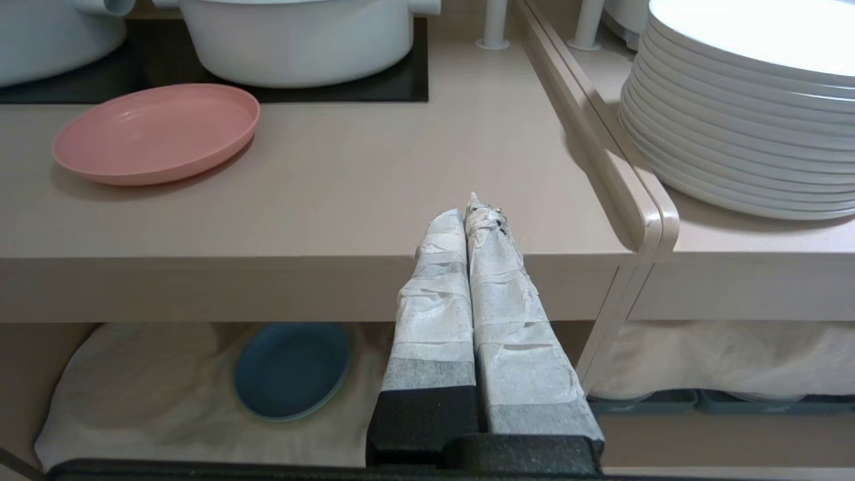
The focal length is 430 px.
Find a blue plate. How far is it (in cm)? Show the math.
Pixel: (291, 369)
Endpoints: (234, 371), (345, 371)
Size in the image = 345 - 234 = 111 px
Physical size ≈ 18.4 cm
Distance from the camera = focal length × physical size / size in the image = 430 × 18.4 / 111 = 71.3 cm
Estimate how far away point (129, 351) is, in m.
0.726
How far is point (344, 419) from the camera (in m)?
0.646
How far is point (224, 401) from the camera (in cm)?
66.4
